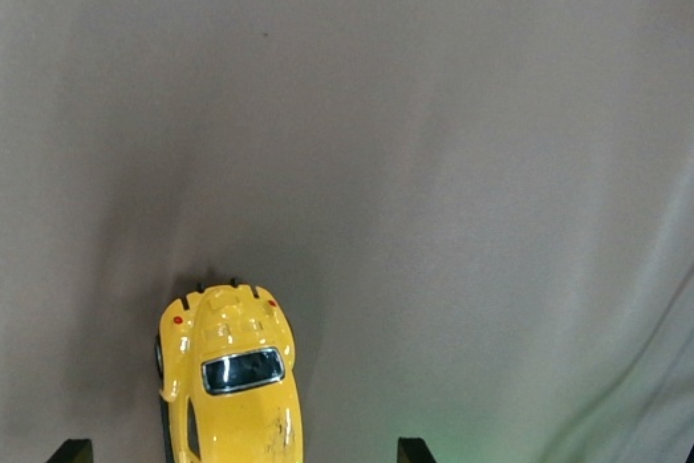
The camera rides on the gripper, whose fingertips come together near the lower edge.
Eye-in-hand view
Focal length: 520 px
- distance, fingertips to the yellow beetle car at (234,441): 0.9 centimeters
